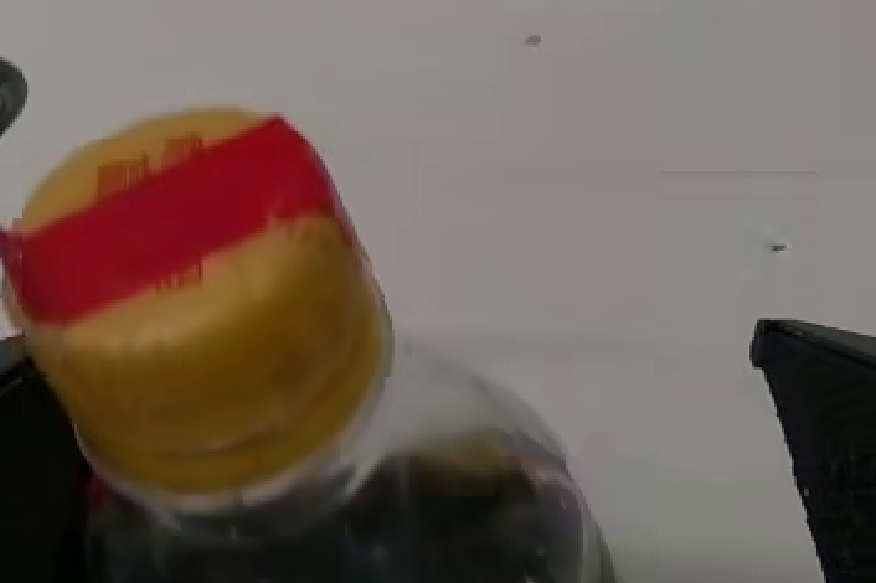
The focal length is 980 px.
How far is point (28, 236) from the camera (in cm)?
7.5
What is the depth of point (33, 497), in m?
0.082
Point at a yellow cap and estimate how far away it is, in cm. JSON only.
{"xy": [204, 383], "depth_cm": 7.1}
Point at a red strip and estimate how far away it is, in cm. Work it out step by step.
Pixel: (145, 234)
Endpoints: (9, 274), (324, 169)
Size in pixels = √((324 - 9)² + (274 - 169)²) = 332 px
True size ≈ 2.6 cm
Distance = focal length · true size / size in pixels = 980 · 2.6 / 332 = 7.7 cm
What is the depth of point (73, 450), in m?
0.090
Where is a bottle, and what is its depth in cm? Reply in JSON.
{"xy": [348, 561], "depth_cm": 9.4}
